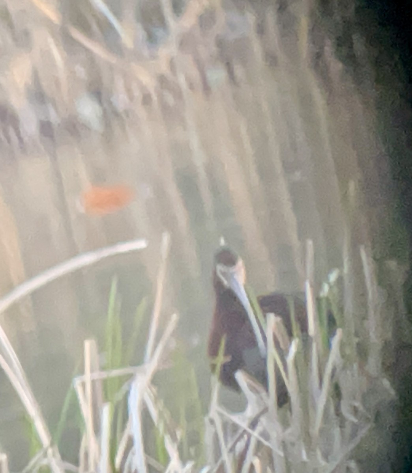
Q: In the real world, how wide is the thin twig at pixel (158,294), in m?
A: approx. 0.008 meters
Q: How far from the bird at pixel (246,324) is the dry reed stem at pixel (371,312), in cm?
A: approx. 20.3 centimeters
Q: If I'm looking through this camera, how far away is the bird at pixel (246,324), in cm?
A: approx. 107.1 centimeters
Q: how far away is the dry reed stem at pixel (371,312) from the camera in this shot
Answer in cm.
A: approx. 116.1 centimeters
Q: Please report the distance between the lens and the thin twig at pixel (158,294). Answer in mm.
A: approx. 1011 millimeters
